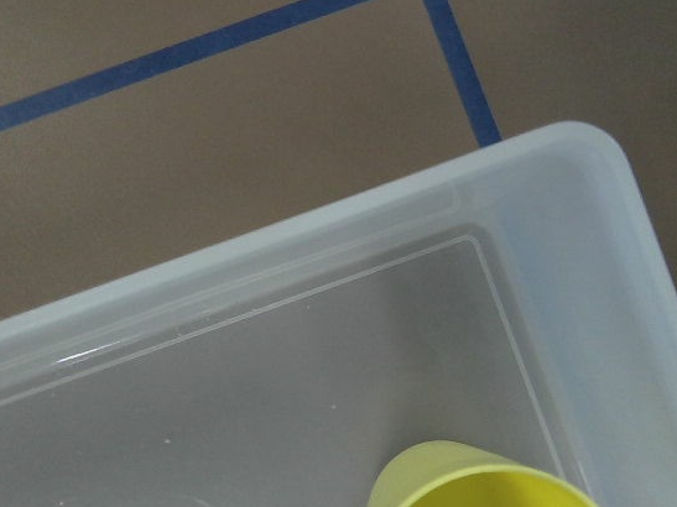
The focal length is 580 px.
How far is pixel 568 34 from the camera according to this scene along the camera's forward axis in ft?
0.801

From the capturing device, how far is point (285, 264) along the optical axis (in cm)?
23.7

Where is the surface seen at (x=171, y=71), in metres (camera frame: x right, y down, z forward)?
(-0.071, -0.077, 0.245)

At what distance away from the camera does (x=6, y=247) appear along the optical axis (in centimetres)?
24.1

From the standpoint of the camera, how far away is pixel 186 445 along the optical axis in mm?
233

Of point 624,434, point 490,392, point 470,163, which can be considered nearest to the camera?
point 470,163

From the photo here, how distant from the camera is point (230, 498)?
0.759 ft

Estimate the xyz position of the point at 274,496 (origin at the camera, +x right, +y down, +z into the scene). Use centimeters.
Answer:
(-2.6, 9.8, 23.1)

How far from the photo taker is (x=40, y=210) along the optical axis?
0.242 metres

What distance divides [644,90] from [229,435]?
0.225 m

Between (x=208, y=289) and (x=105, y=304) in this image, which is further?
(x=208, y=289)

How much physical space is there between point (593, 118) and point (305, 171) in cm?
12.4

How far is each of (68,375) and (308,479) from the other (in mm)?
106

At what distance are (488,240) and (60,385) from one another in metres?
0.184

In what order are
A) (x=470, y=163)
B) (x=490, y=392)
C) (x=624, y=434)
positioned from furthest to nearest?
(x=490, y=392) > (x=624, y=434) > (x=470, y=163)

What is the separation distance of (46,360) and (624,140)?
0.256m

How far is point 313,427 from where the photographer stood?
0.763 ft

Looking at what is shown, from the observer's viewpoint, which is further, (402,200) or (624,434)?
(624,434)

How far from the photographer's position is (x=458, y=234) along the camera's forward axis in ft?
0.775

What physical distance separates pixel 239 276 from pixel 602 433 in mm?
151

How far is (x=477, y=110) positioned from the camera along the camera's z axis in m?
0.243

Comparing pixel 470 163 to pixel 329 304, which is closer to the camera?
pixel 470 163

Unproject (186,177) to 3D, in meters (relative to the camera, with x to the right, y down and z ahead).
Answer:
(-0.064, -0.032, 0.242)
